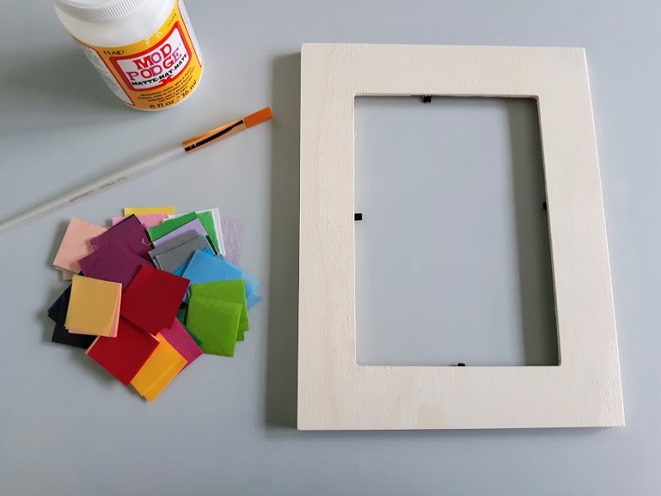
What's the straight distance from the frame opening at (x=451, y=233) over to the wooden picture frame at (x=568, y=242)?
Answer:
approximately 7.3 centimetres
Camera distance of the yellow paper square at (x=159, y=369)?
Answer:
approximately 47.7 centimetres
Find the depth of the red paper square at (x=124, y=351).
Answer:
approximately 47.6 centimetres
Distance of the frame opening from the lens?
Answer:
approximately 50.3 centimetres
Tell me the distance from the viewpoint to the green paper square at (x=215, y=324).
Answer:
approximately 48.1 centimetres
Where along the depth axis is the wooden picture frame at (x=568, y=242), counting from the camera?
Answer:
approximately 49.4 centimetres
What's the camera depth reading for the spot at pixel (x=125, y=126)?
Answer:
approximately 51.2 centimetres
